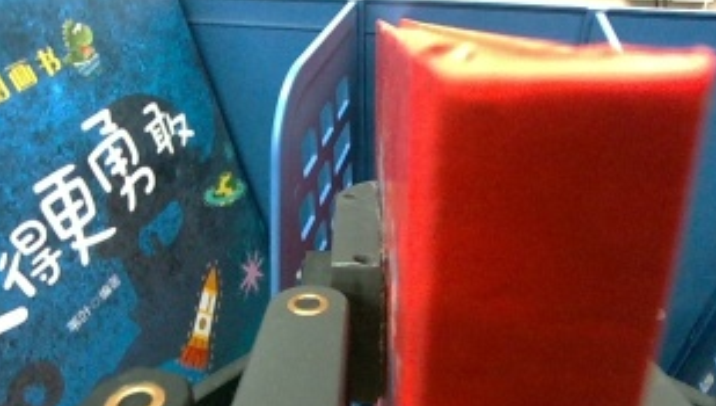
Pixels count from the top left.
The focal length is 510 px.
Need depth of pixel (x=172, y=175) from the camera. -> 19.0 centimetres
Can you tell how far pixel (x=177, y=219) is from the camera? -> 19.4 centimetres
How far does pixel (x=135, y=233) lie from the point of view of this shot? -> 17.4 centimetres
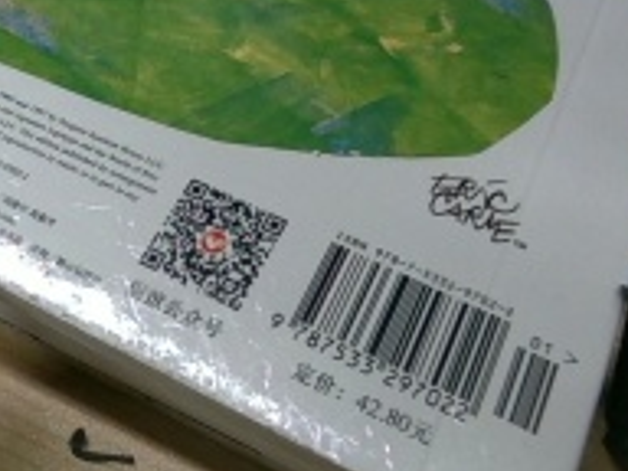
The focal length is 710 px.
Need depth of pixel (x=171, y=63) from the camera. -> 10.4 centimetres
Can you tell how far pixel (x=50, y=40) is from the camera? -> 10.4 centimetres
How far does pixel (x=204, y=96) lie from the point of view of this shot? -> 10.2 centimetres
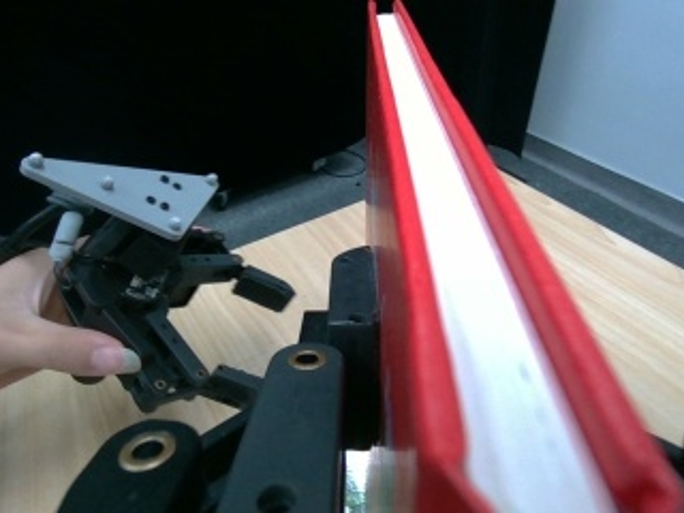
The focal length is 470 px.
Need depth of pixel (x=244, y=392) from the camera. -> 25.1 centimetres
Can you tell how far pixel (x=86, y=253) is from the camera? -> 23.8 centimetres
How far does pixel (x=597, y=97) lie from the point of view of this shot? -> 147.9 centimetres
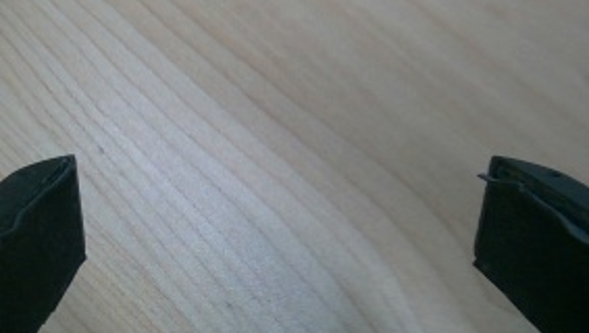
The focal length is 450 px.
Need depth of pixel (x=90, y=284) from the camera. -> 13.4 centimetres
Can you tell how far pixel (x=396, y=3) is from the camera? -> 20.8 centimetres
How far does pixel (x=365, y=113) lie from the point of view of this shot? -> 17.8 centimetres
